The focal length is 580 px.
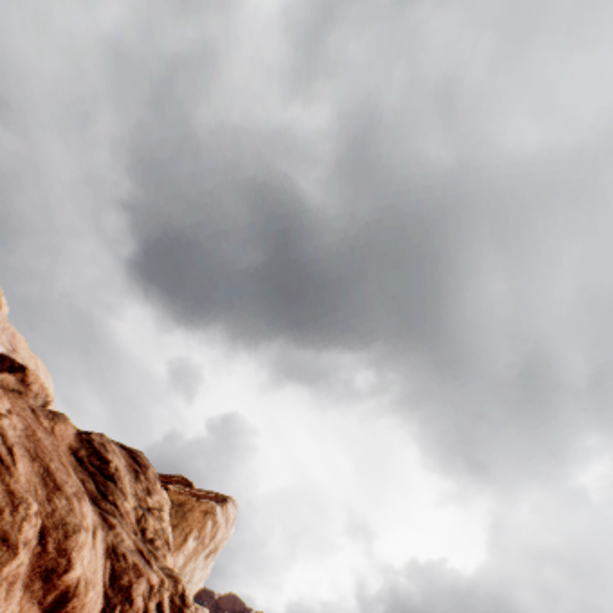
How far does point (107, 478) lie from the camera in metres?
21.2

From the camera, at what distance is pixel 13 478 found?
15.1m

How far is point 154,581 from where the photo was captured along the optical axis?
18.9 metres

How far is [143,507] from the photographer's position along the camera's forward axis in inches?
879

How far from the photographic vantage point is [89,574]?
16.1 meters

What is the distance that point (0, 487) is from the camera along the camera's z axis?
1429 cm

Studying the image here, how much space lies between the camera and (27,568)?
14.1m

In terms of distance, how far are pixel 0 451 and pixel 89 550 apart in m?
4.08

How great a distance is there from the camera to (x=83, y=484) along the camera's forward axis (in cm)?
1996

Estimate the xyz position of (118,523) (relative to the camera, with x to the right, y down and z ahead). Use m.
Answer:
(-6.74, 7.83, 19.38)

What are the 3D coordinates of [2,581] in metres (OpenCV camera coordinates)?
(-7.49, 6.79, 13.06)

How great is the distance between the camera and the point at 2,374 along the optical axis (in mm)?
22093

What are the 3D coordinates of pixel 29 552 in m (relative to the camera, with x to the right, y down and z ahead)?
(-7.39, 6.60, 14.29)
